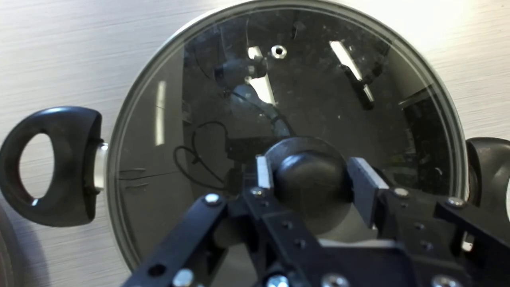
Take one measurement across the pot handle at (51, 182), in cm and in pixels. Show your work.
Actual size ≈ 8.1 cm
Endpoints: (51, 108), (51, 225)
Size in the image = 225 − 108 = 117 px
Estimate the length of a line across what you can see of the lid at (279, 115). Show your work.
Actual size ≈ 23.3 cm
Endpoints: (110, 153), (439, 80)
Size in the image = √((439 − 110)² + (153 − 80)²) = 337 px
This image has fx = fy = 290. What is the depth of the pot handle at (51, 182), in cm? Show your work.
Depth = focal length × actual size / size in the image = 290 × 8.1 / 117 = 20.1 cm
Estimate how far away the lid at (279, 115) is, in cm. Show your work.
Depth = focal length × actual size / size in the image = 290 × 23.3 / 337 = 20.1 cm
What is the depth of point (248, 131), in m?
0.206
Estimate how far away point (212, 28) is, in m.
0.199
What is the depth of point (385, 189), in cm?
13.0
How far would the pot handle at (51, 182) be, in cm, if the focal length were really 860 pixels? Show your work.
Depth = focal length × actual size / size in the image = 860 × 8.1 / 117 = 59.5 cm
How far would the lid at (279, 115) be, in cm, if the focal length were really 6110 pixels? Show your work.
Depth = focal length × actual size / size in the image = 6110 × 23.3 / 337 = 422.4 cm
